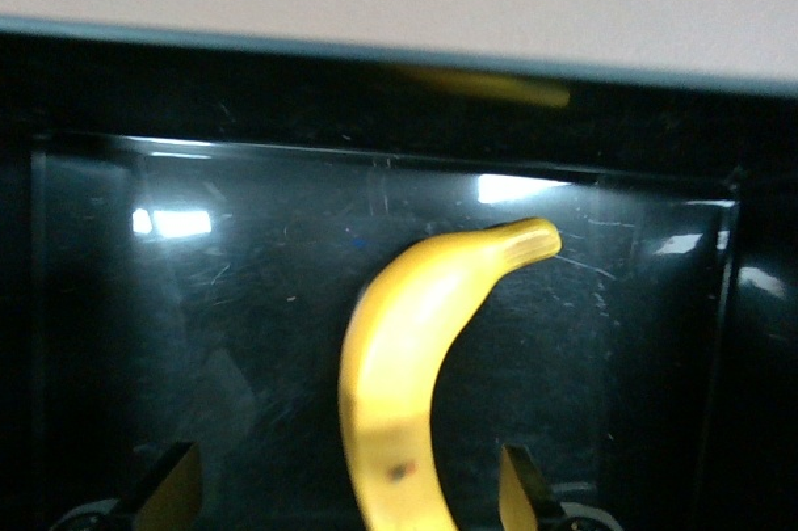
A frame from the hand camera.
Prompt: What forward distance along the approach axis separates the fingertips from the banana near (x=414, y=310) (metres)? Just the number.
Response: 0.023

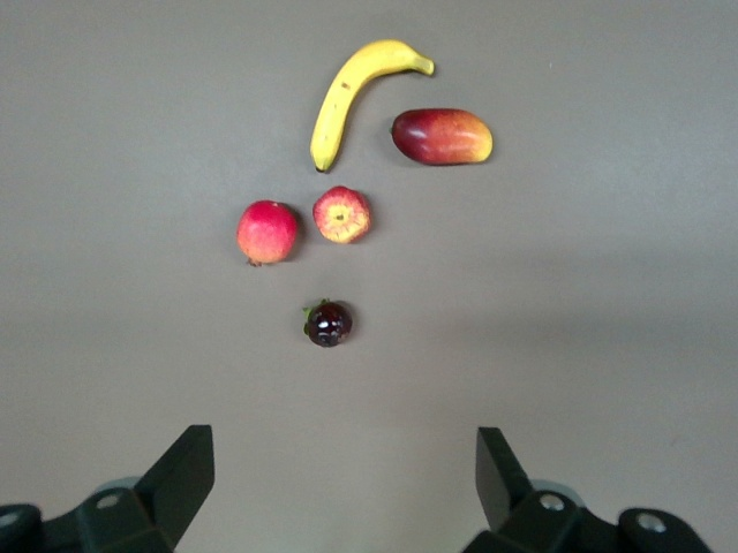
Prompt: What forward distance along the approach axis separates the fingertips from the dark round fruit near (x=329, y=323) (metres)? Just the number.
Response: 0.411

